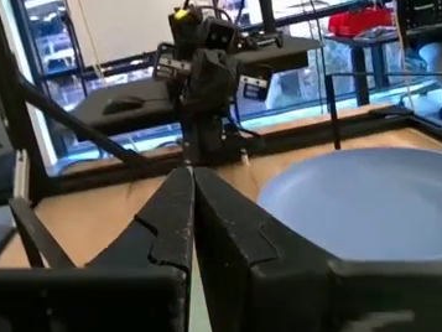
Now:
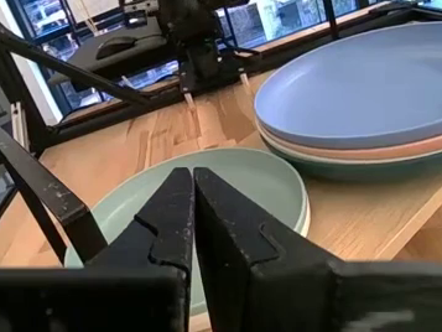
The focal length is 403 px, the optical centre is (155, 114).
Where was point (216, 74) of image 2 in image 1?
[218, 151]
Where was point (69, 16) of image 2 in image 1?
[78, 57]
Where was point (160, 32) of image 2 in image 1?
[167, 97]
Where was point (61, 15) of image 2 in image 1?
[69, 53]
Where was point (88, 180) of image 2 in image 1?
[83, 241]
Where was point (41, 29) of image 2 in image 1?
[47, 63]
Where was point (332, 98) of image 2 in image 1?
[329, 207]
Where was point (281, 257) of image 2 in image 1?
on the gripper
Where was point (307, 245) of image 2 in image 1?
on the gripper
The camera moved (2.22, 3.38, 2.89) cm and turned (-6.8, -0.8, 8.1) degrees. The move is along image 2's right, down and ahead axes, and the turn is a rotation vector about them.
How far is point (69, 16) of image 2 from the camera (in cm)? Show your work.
In image 1: (78, 57)
Lens distortion: small
Corrected for the turn = (78, 57) rotated by (6.8, 0.8, -8.1) degrees = (71, 19)
Disparity in y = 19 - 16 = 3 px, too small to triangulate
Depth by eye: about 341.9 cm
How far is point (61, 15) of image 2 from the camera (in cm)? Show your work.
In image 1: (69, 53)
Lens distortion: small
Corrected for the turn = (69, 53) rotated by (6.8, 0.8, -8.1) degrees = (62, 16)
Disparity in x = 62 - 61 = 1 px, too small to triangulate
Depth by eye: about 355.3 cm
